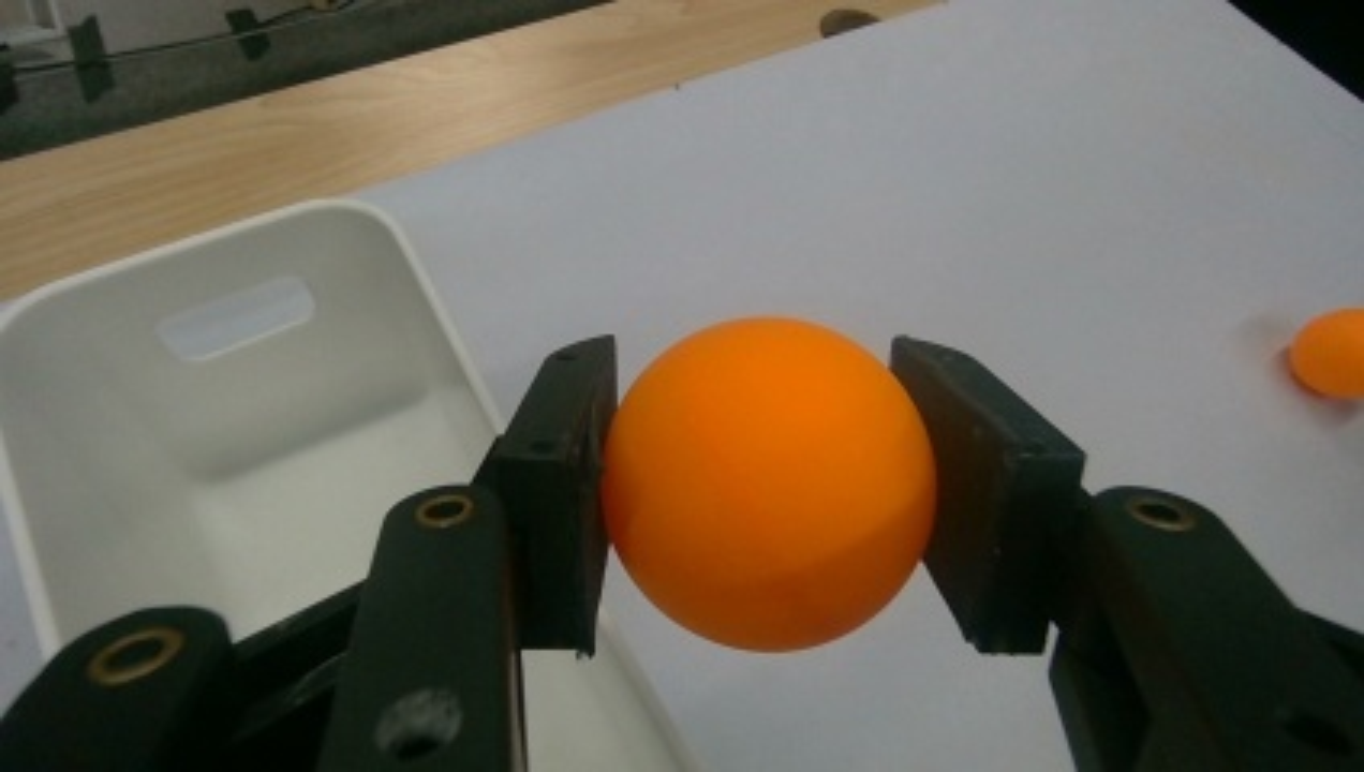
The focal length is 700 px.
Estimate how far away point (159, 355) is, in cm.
19.7
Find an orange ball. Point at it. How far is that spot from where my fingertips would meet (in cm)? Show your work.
Where the fingertips would meet: at (744, 398), depth ≈ 11.2 cm
Orange ball: at (770, 484), depth ≈ 8.0 cm
Forward = object depth - fingertip depth = 8.0 - 11.2 = -3.2 cm
Right of the fingertips ≈ 0.0 cm
Down from the fingertips ≈ 0.9 cm
Distance = √(forward² + right² + down²) = √((-3.2)² + 0.0² + 0.9²) = 3.3 cm
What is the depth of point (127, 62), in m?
1.30
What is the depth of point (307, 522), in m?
0.24
